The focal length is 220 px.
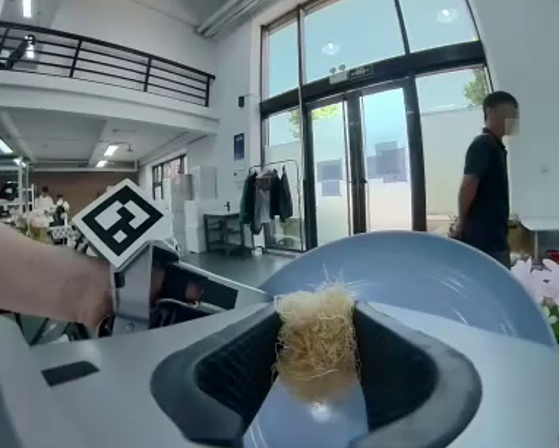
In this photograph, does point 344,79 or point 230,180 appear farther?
point 230,180

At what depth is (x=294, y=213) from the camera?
3383 millimetres

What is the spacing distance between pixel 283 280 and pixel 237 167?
3.775m

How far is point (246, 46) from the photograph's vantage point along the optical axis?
10.950 ft

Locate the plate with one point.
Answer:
[454,271]

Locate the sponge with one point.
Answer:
[316, 337]

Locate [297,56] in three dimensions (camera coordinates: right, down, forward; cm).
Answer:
(21.7, -271.6, 297.4)

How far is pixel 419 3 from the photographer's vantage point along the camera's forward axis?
165.4cm

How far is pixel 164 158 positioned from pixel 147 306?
6.715m

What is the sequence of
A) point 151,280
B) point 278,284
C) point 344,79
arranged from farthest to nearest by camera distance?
point 344,79
point 278,284
point 151,280

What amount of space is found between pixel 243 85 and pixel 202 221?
2.584 meters

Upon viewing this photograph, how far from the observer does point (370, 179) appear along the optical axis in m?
2.594

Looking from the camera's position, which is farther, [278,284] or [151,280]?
[278,284]

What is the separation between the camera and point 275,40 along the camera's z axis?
3.275 m

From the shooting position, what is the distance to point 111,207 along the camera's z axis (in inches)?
6.84

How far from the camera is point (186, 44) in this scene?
3515 millimetres

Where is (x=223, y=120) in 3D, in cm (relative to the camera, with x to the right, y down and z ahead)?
(-113.3, -194.7, 395.7)

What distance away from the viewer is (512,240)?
1.222 metres

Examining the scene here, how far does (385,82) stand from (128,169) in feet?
23.822
